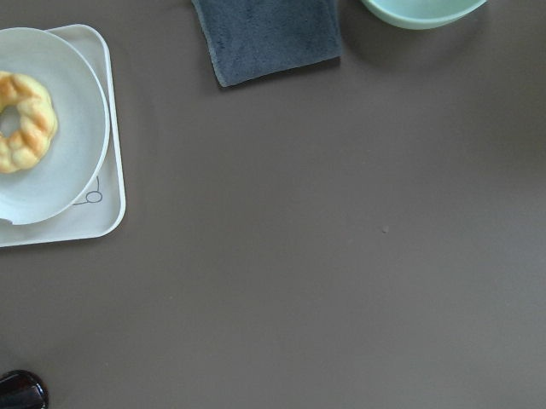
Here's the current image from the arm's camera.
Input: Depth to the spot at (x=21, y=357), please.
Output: The depth is 427 mm.
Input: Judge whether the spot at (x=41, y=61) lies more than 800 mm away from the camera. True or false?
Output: false
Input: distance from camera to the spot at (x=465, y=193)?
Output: Depth: 364 mm.
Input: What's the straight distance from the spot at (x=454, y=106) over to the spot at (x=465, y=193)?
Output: That's roughly 82 mm.
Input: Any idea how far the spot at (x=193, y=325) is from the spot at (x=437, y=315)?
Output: It comes to 237 mm.
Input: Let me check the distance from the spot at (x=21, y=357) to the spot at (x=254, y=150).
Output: roughly 339 mm
